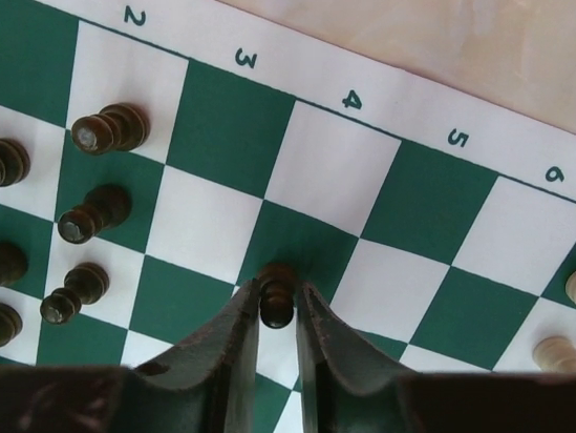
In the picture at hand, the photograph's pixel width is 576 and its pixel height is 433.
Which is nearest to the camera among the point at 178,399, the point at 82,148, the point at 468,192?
the point at 178,399

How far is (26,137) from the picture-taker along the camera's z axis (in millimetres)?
147

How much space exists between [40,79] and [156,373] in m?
0.120

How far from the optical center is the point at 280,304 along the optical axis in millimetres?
135

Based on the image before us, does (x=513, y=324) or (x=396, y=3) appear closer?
(x=396, y=3)

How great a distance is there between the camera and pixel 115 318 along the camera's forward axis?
6.67 inches

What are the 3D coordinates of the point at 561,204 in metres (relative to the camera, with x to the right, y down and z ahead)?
(0.095, -0.004, 0.141)

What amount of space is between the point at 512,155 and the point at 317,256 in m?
0.075

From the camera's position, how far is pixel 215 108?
13.9 cm

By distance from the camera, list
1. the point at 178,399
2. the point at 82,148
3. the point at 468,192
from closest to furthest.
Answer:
the point at 178,399, the point at 82,148, the point at 468,192

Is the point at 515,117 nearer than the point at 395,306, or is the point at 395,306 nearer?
the point at 515,117

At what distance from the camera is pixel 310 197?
146 millimetres

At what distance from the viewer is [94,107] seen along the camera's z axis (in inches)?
5.59

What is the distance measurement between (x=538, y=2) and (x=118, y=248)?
0.164 m

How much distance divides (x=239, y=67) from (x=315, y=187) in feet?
0.153

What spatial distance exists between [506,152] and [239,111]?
0.295 ft

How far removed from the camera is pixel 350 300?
158 mm

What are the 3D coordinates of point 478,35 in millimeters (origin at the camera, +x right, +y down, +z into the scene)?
(59, -56, 127)

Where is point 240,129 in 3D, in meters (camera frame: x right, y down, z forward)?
(-0.016, -0.029, 0.141)

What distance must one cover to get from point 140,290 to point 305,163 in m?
0.084

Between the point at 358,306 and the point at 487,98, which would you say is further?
the point at 358,306

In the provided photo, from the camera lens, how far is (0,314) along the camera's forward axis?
166 mm

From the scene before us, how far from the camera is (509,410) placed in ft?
0.103
